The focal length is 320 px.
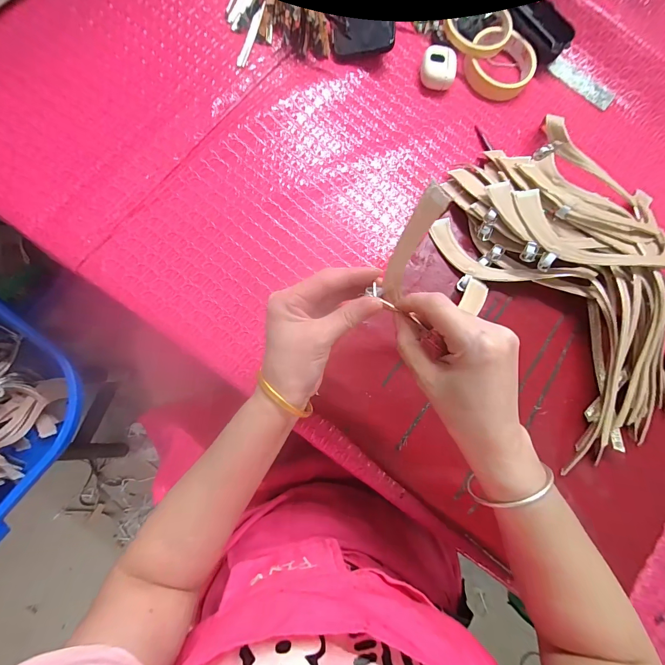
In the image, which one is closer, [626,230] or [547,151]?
[626,230]

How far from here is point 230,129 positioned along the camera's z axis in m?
0.376

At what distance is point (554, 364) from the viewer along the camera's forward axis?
0.355 metres

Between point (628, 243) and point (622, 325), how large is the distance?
0.091 m

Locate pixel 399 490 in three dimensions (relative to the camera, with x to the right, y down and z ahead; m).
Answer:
(0.071, 0.168, 0.335)

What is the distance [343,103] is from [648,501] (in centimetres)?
58.6

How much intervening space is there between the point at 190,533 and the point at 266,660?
0.100 metres

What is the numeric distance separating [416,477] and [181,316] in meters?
0.298

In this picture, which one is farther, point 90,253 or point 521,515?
point 90,253

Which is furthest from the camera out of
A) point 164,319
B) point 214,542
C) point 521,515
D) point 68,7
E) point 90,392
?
point 90,392

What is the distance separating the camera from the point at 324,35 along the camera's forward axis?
1.302ft

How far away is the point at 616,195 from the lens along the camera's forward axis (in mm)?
407

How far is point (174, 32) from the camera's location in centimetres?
39.3

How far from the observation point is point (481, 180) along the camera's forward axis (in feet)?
1.168

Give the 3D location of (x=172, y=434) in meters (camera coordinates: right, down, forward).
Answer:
(-0.218, 0.140, 0.432)

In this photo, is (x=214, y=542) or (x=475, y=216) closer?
(x=214, y=542)

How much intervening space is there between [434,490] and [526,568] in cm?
9.2

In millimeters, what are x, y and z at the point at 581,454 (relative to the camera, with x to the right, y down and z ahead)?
(258, 126, 328)

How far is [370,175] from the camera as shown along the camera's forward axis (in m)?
0.391

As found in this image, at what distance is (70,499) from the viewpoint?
1003mm

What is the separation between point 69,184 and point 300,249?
26.1cm

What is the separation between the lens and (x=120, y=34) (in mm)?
381

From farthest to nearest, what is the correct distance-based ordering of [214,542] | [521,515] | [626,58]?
1. [626,58]
2. [214,542]
3. [521,515]
